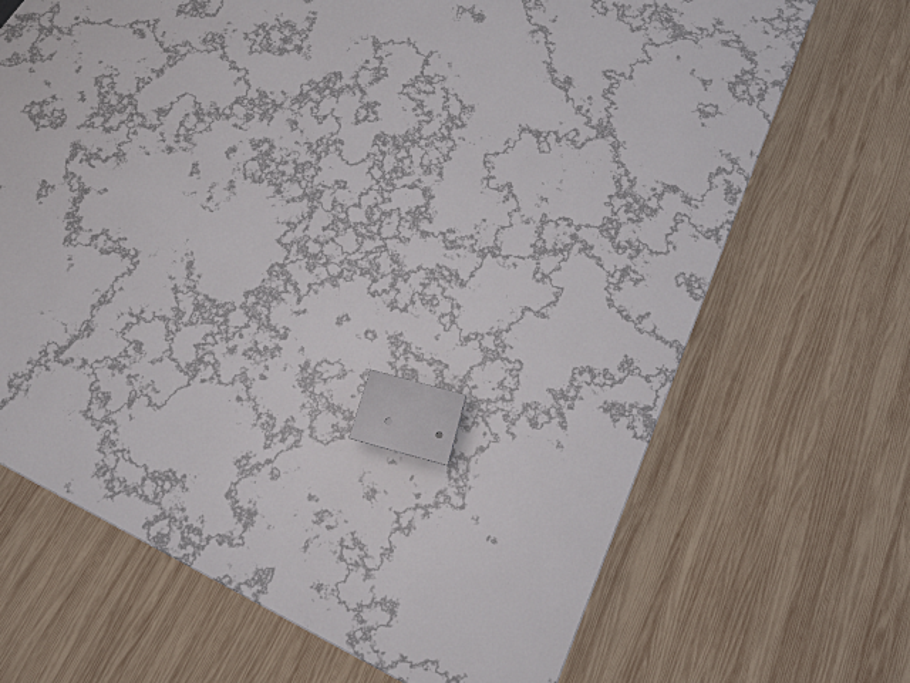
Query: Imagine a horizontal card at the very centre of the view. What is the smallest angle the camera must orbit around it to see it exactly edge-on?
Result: about 76°
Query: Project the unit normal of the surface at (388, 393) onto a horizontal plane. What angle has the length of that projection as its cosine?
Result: about 90°
